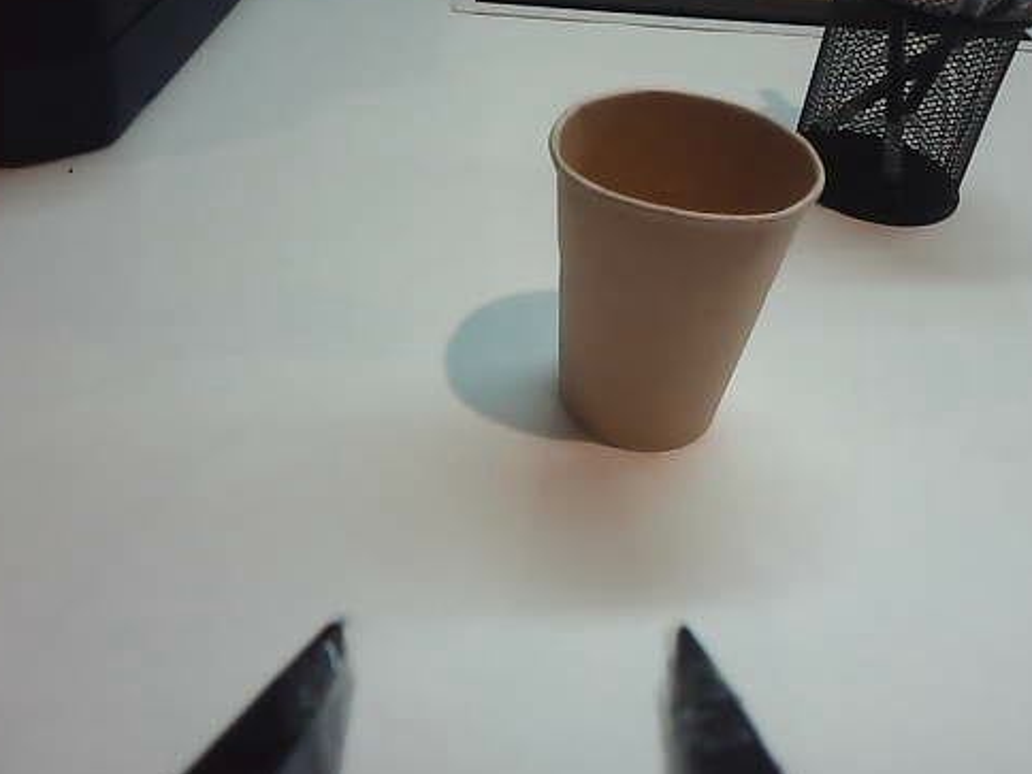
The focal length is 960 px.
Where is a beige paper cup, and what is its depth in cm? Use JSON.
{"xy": [685, 190], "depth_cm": 31.2}
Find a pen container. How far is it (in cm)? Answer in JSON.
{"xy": [909, 73], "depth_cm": 39.8}
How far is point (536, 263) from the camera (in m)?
0.377
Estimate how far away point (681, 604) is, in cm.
26.0
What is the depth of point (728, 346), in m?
0.280
